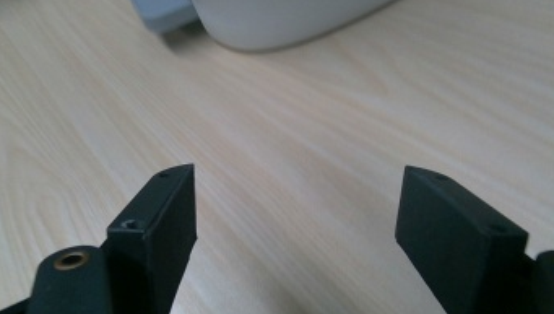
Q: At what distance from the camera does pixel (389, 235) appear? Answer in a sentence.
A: It's about 0.144 meters away.
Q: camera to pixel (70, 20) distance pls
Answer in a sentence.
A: The camera is 0.282 meters from pixel (70, 20).
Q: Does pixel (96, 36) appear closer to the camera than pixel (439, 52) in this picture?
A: no
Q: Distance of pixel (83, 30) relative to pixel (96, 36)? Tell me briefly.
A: Looks like 0.019 meters.
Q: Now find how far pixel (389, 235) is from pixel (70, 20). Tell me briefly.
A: Roughly 0.292 meters.
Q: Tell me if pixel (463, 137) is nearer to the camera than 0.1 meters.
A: no
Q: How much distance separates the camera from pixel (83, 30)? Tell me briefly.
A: Estimated at 0.270 meters.
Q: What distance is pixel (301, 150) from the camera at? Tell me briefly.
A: 0.174 meters or so.
